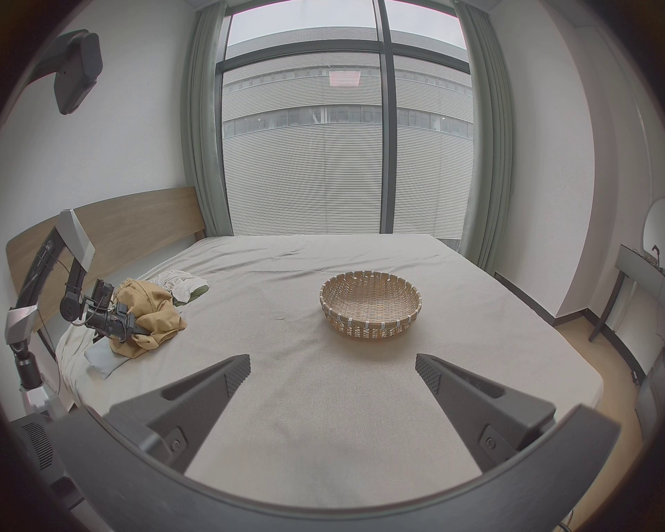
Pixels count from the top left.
**Tell me the distance from the viewpoint to the spot at pixel (379, 282). Measure in centimeters. No need to be exact. Return JSON.**
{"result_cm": 59}

**Tell me the distance from the viewpoint to the spot at pixel (398, 149). Measure in centimeters. No need to be exact. Return JSON.**
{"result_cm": 116}

**Tell me the distance from the viewpoint to the spot at pixel (394, 122). Measure in centimeters. No need to be exact. Return JSON.**
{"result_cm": 105}

